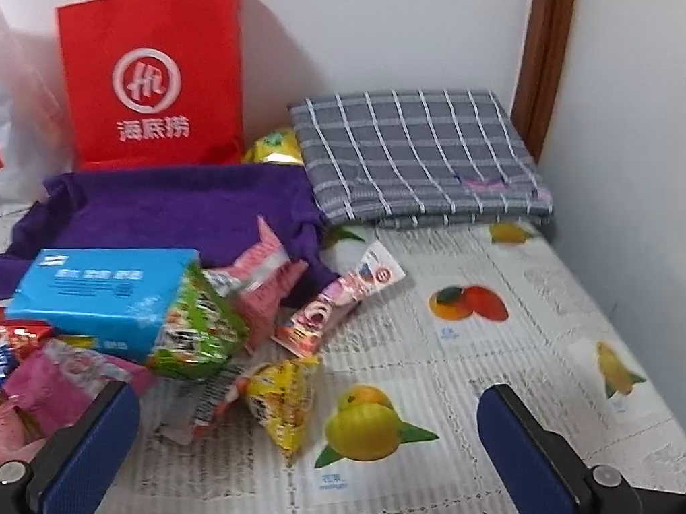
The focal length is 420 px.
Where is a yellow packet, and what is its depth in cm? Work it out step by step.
Position in the image: (275, 393)
Endpoints: (244, 397), (310, 409)
Size in pixels = √((310 - 244)² + (409 - 397)²) = 67 px
Physical size ≈ 4.2 cm
Distance from the camera = focal length × physical size / size in pixels = 420 × 4.2 / 67 = 26.3 cm
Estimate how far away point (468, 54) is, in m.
0.561
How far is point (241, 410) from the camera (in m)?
0.282
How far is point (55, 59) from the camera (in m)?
0.480
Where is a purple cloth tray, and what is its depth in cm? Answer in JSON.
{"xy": [205, 210], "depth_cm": 48.7}
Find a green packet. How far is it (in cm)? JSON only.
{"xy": [201, 332], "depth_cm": 24.4}
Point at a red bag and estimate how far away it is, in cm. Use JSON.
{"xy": [152, 61], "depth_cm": 42.4}
